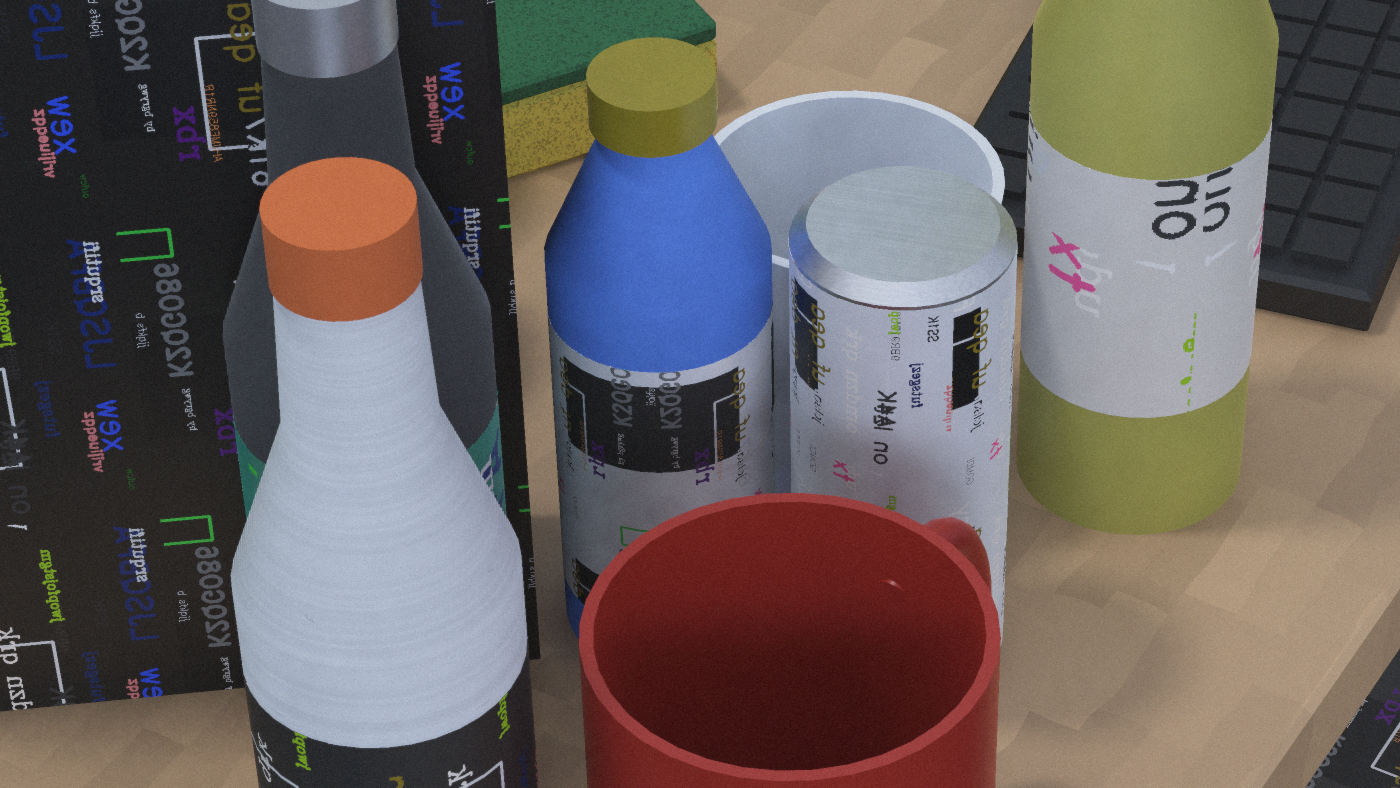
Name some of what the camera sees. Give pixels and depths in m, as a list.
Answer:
- bottle (372, 522): 0.740 m
- can (905, 349): 0.857 m

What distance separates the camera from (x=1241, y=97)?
2.961 feet

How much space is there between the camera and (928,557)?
0.818 metres

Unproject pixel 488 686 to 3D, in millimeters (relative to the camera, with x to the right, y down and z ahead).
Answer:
(-43, 60, 769)

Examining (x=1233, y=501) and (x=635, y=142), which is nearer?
(x=635, y=142)

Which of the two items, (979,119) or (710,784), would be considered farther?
(979,119)

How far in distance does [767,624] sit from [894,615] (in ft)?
0.100

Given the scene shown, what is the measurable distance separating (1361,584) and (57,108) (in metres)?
0.359

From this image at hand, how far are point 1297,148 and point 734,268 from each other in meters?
0.269

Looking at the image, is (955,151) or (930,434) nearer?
(930,434)

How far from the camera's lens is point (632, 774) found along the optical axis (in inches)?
30.68

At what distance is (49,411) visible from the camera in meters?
0.882

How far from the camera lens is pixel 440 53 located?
0.832m

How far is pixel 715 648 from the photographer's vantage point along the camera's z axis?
2.786ft

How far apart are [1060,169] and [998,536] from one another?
9.2 cm

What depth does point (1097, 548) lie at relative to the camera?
979 millimetres

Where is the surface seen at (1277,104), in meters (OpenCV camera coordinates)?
(0.170, -0.085, 1.105)

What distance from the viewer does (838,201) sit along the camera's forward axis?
87.4 centimetres
